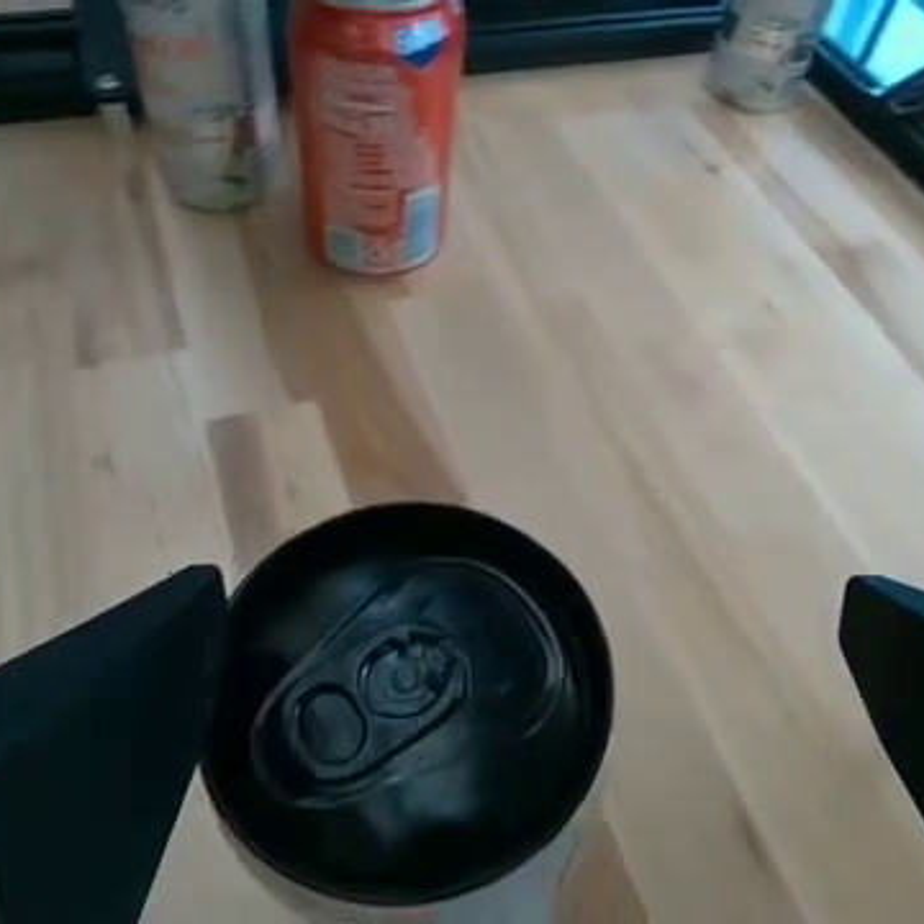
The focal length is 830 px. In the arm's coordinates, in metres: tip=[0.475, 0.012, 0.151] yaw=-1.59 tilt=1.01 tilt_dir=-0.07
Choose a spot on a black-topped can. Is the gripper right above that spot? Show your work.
Black-topped can: pixel (417, 701)
Spot straight below the gripper: (548, 627)
Offset right in the image ~ -0.017 m
Offset up in the image ~ -0.011 m
Image right, in the arm's axes = (cos(yaw), sin(yaw)) = (cos(-1.59), sin(-1.59)) = (-0.019, -1.000)
Image up, in the arm's axes = (-sin(yaw), cos(yaw)) = (1.000, -0.019)
Move = offset right * image right + offset up * image up = -0.017 * (-0.019, -1.000) + (-0.011) * (1.000, -0.019) = (-0.011, 0.017) m
Goal = tip + move = (0.475, 0.012) + (-0.011, 0.017) = (0.464, 0.029) m
Distance to move = sqrt((-0.011)**2 + 0.017**2) = 0.02025 m
Lined up (within 0.02 m)? 0.02025 >= 0.02, so no
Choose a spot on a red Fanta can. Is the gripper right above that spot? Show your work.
Red Fanta can: pixel (376, 55)
Spot straight below the gripper: (548, 627)
Offset right in the image ~ -0.043 m
Offset up in the image ~ 0.239 m
Image right, in the arm's axes = (cos(yaw), sin(yaw)) = (cos(-1.59), sin(-1.59)) = (-0.019, -1.000)
Image up, in the arm's axes = (-sin(yaw), cos(yaw)) = (1.000, -0.019)
Move = offset right * image right + offset up * image up = -0.043 * (-0.019, -1.000) + 0.239 * (1.000, -0.019) = (0.240, 0.038) m
Goal = tip + move = (0.475, 0.012) + (0.240, 0.038) = (0.715, 0.050) m
Distance to move = sqrt(0.240**2 + 0.038**2) = 0.243 m
Lined up (within 0.02 m)? 0.243 >= 0.02, so no
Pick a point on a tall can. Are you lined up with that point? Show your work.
Tall can: pixel (198, 39)
Spot straight below the gripper: (548, 627)
Offset right in the image ~ -0.119 m
Offset up in the image ~ 0.287 m
Image right, in the arm's axes = (cos(yaw), sin(yaw)) = (cos(-1.59), sin(-1.59)) = (-0.019, -1.000)
Image up, in the arm's axes = (-sin(yaw), cos(yaw)) = (1.000, -0.019)
Move = offset right * image right + offset up * image up = -0.119 * (-0.019, -1.000) + 0.287 * (1.000, -0.019) = (0.289, 0.114) m
Goal = tip + move = (0.475, 0.012) + (0.289, 0.114) = (0.764, 0.126) m
Distance to move = sqrt(0.289**2 + 0.114**2) = 0.311 m
Lined up (within 0.02 m)? 0.311 >= 0.02, so no
